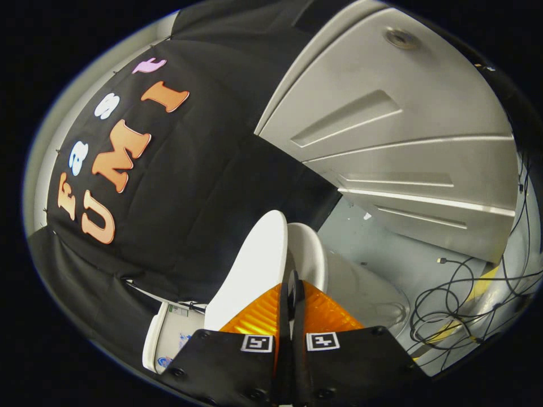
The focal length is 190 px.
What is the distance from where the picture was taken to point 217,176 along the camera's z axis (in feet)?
2.789

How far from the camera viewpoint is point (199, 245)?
90.7 centimetres

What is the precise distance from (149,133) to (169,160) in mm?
218

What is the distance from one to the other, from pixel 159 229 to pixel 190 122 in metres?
0.625

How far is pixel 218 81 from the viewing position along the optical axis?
0.732m

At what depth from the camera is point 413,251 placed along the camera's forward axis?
0.348 metres

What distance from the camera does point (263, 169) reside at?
2.942 ft

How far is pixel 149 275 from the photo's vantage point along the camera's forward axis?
87.5cm

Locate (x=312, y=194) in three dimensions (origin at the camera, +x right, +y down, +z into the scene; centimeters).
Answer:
(22.3, -5.6, 99.5)

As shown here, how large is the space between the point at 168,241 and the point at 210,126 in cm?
69.1

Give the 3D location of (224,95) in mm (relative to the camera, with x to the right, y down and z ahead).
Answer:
(-251, -618, 761)

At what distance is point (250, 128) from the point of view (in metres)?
0.833

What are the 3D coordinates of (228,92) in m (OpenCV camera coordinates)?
(-0.237, -0.639, 0.762)

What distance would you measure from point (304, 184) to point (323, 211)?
226mm

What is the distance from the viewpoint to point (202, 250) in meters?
0.917

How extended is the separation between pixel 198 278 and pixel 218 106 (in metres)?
1.074

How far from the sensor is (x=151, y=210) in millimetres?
798

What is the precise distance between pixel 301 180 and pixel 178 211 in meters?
0.656

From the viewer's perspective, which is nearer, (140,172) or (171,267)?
(140,172)

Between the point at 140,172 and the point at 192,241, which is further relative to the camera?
the point at 192,241

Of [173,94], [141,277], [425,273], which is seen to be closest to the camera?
[425,273]

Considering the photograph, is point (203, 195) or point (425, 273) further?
point (203, 195)

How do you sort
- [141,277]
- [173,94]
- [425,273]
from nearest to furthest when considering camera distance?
[425,273], [173,94], [141,277]
